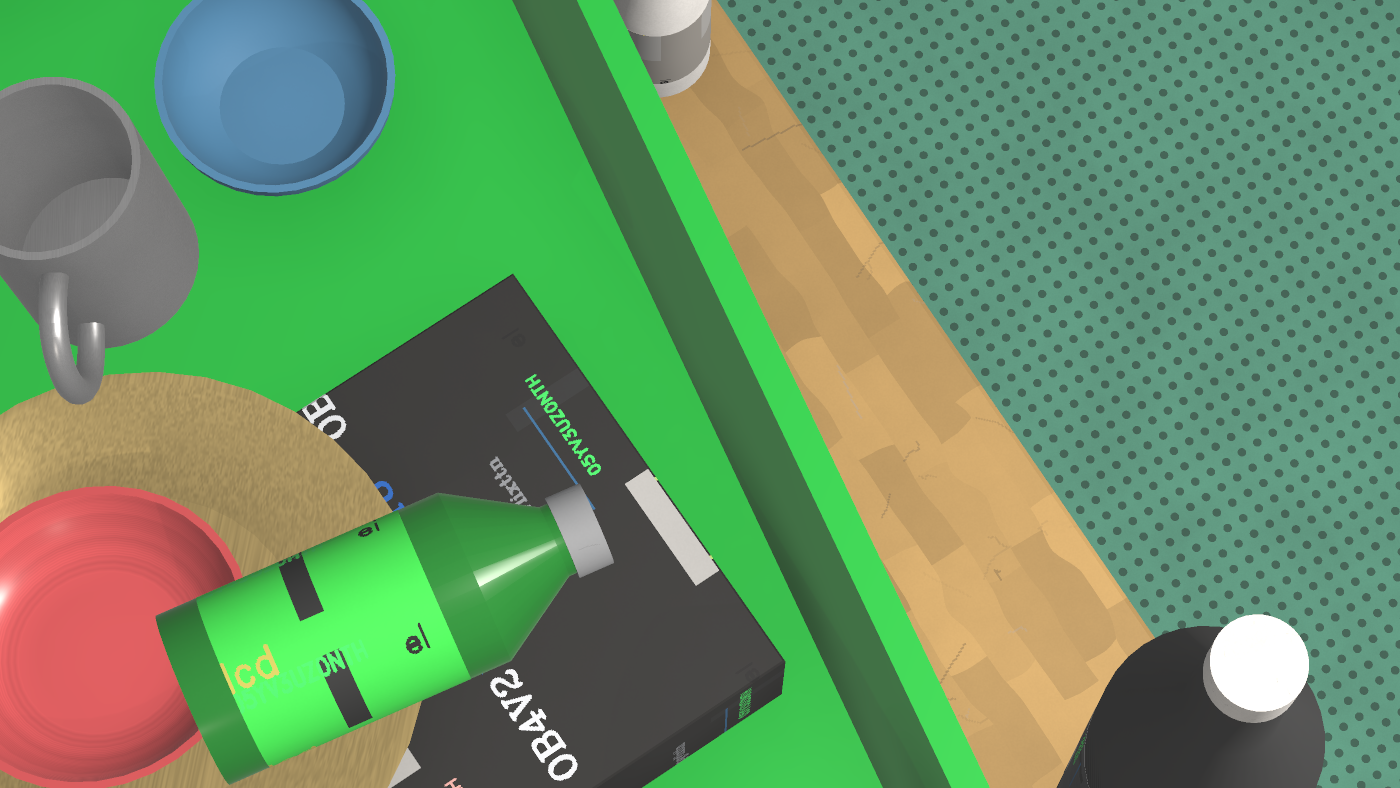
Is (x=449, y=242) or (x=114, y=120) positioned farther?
(x=449, y=242)

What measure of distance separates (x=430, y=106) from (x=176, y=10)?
4.32 inches

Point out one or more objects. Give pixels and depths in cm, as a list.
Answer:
- bottle [1206,714]: 121.4 cm

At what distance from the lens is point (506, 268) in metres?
1.53

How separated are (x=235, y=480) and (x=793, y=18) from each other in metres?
0.96

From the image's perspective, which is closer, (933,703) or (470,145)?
(933,703)

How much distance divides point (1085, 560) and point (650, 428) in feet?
0.57

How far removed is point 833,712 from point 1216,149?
0.90m

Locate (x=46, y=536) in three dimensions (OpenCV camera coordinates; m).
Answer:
(-0.235, 0.051, 1.411)

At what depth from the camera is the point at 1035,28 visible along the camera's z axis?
91.36 inches

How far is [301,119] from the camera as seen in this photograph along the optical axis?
154.4 cm

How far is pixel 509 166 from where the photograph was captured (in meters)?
1.54

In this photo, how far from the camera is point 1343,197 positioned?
2292mm

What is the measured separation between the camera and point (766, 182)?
5.068 ft

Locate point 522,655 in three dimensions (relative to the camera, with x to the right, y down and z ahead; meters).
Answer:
(-0.065, 0.095, 1.427)

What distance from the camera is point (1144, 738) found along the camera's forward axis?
49.79 inches

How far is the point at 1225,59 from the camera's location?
91.16 inches

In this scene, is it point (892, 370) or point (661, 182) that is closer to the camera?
point (661, 182)
